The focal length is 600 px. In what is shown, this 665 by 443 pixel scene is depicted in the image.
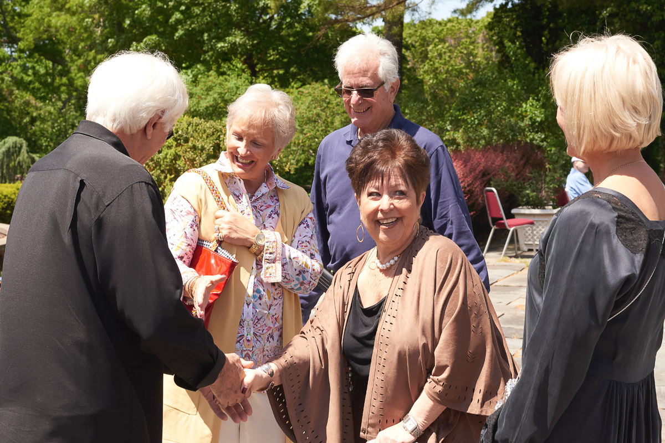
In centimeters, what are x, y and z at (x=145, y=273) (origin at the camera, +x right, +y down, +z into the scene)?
(-55, 15, 178)

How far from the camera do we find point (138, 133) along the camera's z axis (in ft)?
6.72

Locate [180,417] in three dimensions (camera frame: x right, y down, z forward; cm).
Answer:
(-68, 88, 269)

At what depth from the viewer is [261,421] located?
2.71m

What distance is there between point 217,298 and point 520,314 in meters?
4.89

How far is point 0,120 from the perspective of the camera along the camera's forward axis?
27.4 metres

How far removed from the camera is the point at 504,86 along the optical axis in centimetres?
1527

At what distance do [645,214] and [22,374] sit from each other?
1796 mm

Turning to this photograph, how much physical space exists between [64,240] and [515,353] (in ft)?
14.7

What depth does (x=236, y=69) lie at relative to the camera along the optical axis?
15625mm

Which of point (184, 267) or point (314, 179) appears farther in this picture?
point (314, 179)

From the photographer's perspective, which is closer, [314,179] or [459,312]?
[459,312]

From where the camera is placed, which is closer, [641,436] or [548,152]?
[641,436]

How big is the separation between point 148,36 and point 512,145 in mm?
12317

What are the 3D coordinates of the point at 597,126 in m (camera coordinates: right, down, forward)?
(0.71, -0.26, 1.61)

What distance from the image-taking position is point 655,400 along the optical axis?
68.8 inches

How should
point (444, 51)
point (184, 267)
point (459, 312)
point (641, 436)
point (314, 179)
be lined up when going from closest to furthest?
point (641, 436) → point (459, 312) → point (184, 267) → point (314, 179) → point (444, 51)

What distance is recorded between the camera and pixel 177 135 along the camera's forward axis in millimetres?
9383

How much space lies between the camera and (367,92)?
320 cm

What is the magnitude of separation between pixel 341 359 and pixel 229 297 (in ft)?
2.08

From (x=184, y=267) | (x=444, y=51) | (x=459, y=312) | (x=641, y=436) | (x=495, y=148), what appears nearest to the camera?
(x=641, y=436)

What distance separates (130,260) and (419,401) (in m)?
1.13

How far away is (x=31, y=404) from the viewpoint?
1740 mm
